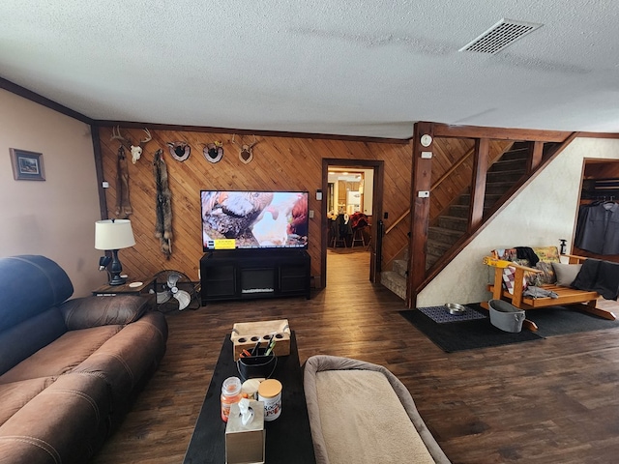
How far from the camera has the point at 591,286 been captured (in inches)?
131

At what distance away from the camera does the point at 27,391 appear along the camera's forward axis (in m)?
1.39

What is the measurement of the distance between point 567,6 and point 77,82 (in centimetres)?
338

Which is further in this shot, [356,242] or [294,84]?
[356,242]

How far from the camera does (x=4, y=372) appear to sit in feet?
5.14

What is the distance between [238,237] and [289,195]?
0.93m

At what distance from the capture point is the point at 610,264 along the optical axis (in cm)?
318

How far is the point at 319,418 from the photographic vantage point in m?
1.42

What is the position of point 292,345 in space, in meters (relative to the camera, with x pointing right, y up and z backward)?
(-0.12, -0.79, -1.83)

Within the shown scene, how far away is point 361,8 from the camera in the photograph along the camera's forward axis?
4.27ft

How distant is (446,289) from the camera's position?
12.0 feet

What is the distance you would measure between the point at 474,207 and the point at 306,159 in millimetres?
2482

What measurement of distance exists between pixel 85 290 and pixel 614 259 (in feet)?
26.8

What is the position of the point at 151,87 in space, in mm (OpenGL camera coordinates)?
(-1398, 1278, -2328)

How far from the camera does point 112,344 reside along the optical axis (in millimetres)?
1797

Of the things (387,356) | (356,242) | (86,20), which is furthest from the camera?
(356,242)

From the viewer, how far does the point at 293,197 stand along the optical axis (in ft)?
12.4

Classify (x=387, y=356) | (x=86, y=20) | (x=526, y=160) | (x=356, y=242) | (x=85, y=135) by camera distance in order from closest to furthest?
(x=86, y=20), (x=387, y=356), (x=85, y=135), (x=526, y=160), (x=356, y=242)

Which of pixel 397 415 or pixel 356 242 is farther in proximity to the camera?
pixel 356 242

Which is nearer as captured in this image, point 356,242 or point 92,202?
point 92,202

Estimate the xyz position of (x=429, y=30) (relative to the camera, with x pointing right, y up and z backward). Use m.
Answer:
(0.67, 1.12, -1.46)

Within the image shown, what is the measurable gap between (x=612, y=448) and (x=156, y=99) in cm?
438

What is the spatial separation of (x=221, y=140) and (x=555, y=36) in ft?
11.6
